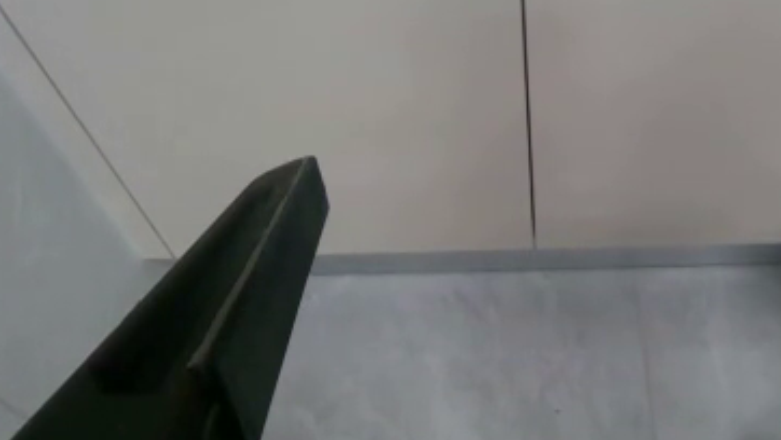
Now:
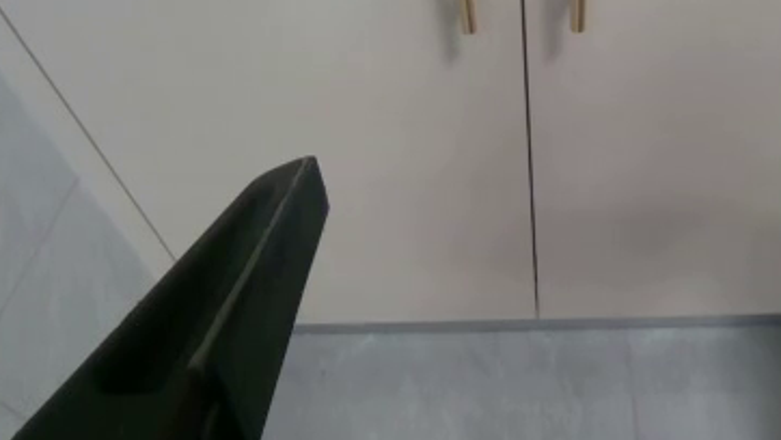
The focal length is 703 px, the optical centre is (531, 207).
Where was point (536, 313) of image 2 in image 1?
[532, 242]
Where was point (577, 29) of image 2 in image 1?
out of view
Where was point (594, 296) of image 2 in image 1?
[597, 216]
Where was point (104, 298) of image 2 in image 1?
[24, 209]
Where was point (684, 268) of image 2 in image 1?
[702, 178]
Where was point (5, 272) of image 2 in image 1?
out of view
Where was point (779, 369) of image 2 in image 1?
out of view
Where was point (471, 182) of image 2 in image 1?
[450, 58]
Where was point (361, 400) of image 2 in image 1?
[334, 345]
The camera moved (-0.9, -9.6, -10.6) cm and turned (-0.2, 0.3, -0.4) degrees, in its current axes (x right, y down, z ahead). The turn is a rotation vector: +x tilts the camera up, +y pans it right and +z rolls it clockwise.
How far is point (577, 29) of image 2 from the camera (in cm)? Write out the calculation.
Same point in image 1: out of view, so can't triangulate
Depth by eye ≈ 50.7 cm
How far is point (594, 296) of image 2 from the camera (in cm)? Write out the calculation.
Same point in image 1: (597, 216)
Lens distortion: small
With the camera's turn undone = (597, 216) rotated by (0.2, -0.3, 0.4) degrees = (593, 214)
Disparity in y = 214 - 296 = -82 px
Pixels from centre = 214 - 207 = 7 px
Depth = (focal length × move down - pixels from centre × move ahead) / disparity = (703 × (-9.6) - 7 × (-10.6)) / (-82) = (-6748.8 - (-74.2)) / (-82) = -6674.6 / (-82) = 81.4 cm
